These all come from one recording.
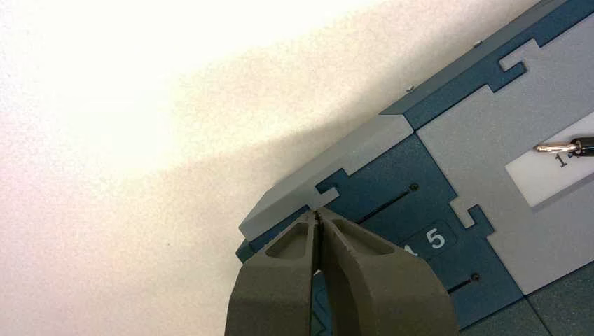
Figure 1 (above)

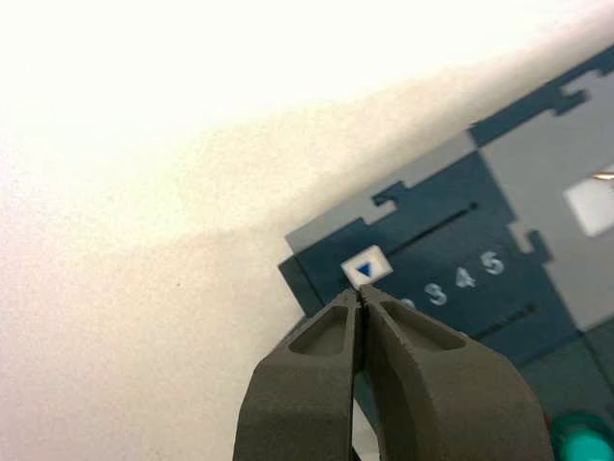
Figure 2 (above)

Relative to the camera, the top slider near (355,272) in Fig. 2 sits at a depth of 7.6 in.
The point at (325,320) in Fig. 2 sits 4.2 in from the camera.
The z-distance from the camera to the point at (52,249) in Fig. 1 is 10.6 in.
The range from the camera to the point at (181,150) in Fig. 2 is 11.6 in.
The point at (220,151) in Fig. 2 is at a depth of 11.4 in.
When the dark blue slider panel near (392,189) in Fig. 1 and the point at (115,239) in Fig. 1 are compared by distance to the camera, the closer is the dark blue slider panel near (392,189) in Fig. 1.
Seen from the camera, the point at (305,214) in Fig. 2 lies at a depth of 11.3 in.
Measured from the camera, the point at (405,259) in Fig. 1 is 3.3 in away.
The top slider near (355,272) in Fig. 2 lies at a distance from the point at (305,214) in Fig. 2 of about 4.0 in.
